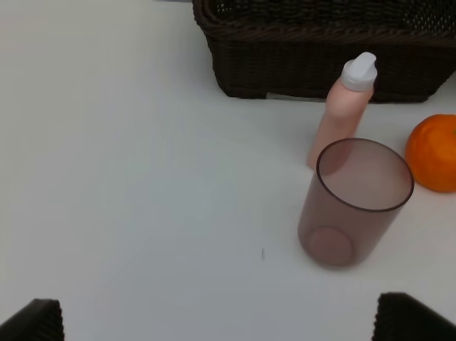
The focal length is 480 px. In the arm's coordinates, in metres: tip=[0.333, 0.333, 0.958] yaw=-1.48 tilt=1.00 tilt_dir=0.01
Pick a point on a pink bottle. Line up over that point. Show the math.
Pink bottle: pixel (344, 106)
Where the gripper would land: below the image
Error right in the image: about 0.138 m
Error up in the image: about 0.244 m
Image right, in the arm's axes = (cos(yaw), sin(yaw)) = (cos(-1.48), sin(-1.48)) = (0.091, -0.996)
Image up, in the arm's axes = (-sin(yaw), cos(yaw)) = (0.996, 0.091)
Move = error right * image right + error up * image up = 0.138 * (0.091, -0.996) + 0.244 * (0.996, 0.091) = (0.256, -0.115) m
Goal = tip + move = (0.333, 0.333) + (0.256, -0.115) = (0.589, 0.218) m
Distance to move = sqrt(0.256^2 + (-0.115)^2) = 0.281 m
Already lined up (within 0.02 m)? 0.281 >= 0.02, so no
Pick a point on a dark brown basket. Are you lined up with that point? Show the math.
Dark brown basket: pixel (305, 75)
Where the gripper would land: below the image
Error right in the image: about 0.127 m
Error up in the image: about 0.330 m
Image right, in the arm's axes = (cos(yaw), sin(yaw)) = (cos(-1.48), sin(-1.48)) = (0.091, -0.996)
Image up, in the arm's axes = (-sin(yaw), cos(yaw)) = (0.996, 0.091)
Move = error right * image right + error up * image up = 0.127 * (0.091, -0.996) + 0.330 * (0.996, 0.091) = (0.340, -0.096) m
Goal = tip + move = (0.333, 0.333) + (0.340, -0.096) = (0.673, 0.237) m
Distance to move = sqrt(0.340^2 + (-0.096)^2) = 0.353 m
Lined up (within 0.02 m)? 0.353 >= 0.02, so no
